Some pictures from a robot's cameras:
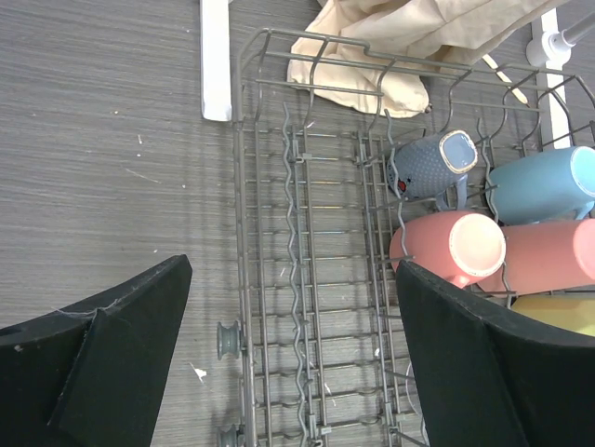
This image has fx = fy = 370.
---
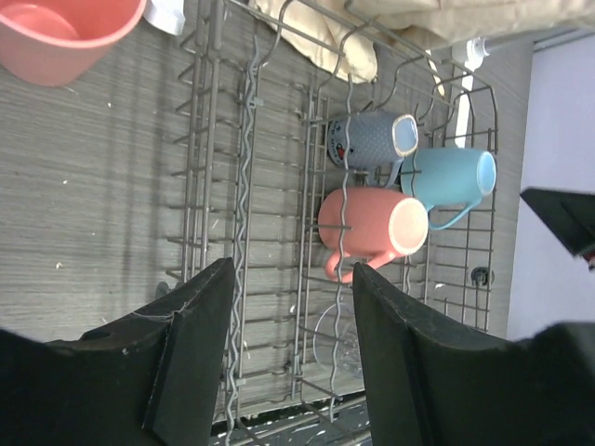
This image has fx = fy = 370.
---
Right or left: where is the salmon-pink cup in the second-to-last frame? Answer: right
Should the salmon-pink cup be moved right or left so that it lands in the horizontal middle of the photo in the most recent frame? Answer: right
